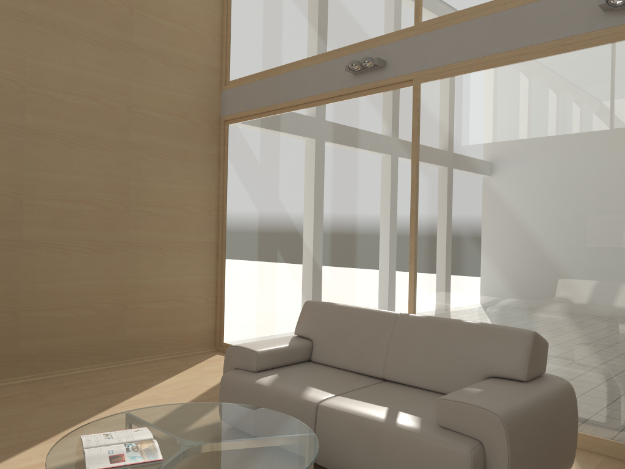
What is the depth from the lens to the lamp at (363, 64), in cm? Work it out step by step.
Edges: (345, 69), (385, 60)
True size across the view ~ 35.7 cm
Size in the image = sqrt((385 - 345)**2 + (69 - 60)**2) = 41 px
Focal length ~ 540 px
Depth = focal length * true size / size in the image = 540 * 35.7 / 41 = 470.2 cm
